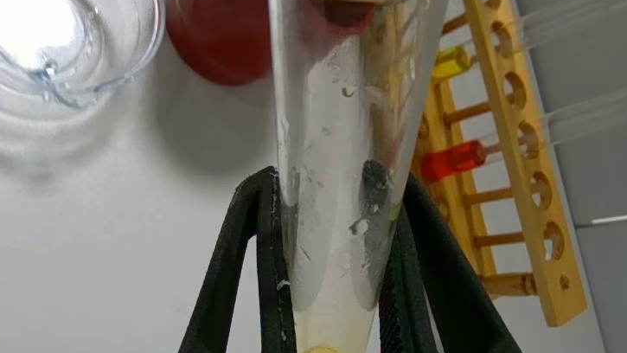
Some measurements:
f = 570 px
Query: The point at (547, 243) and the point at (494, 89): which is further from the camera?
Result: The point at (547, 243), it's more distant.
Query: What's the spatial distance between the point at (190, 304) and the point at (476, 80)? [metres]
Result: The distance is about 0.308 meters.
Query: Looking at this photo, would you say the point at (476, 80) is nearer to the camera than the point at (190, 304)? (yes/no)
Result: no
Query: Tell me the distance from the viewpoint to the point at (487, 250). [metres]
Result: Roughly 0.409 meters from the viewpoint.
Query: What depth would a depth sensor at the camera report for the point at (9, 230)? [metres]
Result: It's 0.227 meters away.
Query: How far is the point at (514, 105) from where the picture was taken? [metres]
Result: About 0.341 meters.
